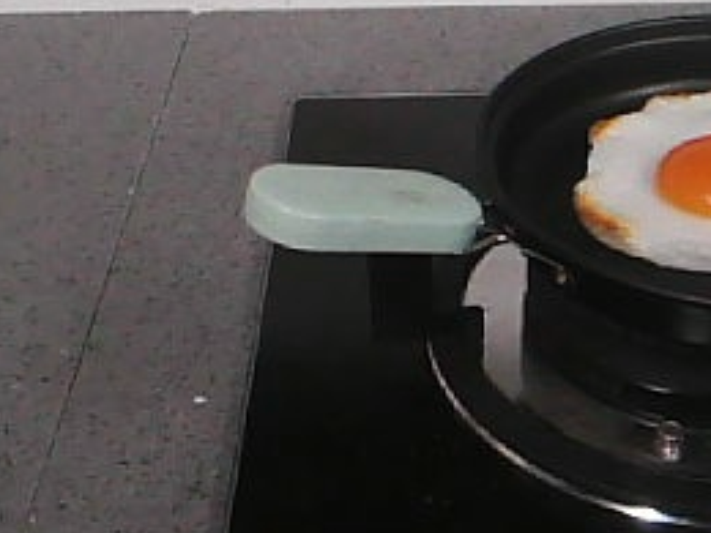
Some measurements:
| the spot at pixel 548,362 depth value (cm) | 43.7 |
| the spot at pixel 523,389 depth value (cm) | 42.9 |
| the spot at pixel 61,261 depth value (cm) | 52.1 |
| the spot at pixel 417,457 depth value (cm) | 42.3 |
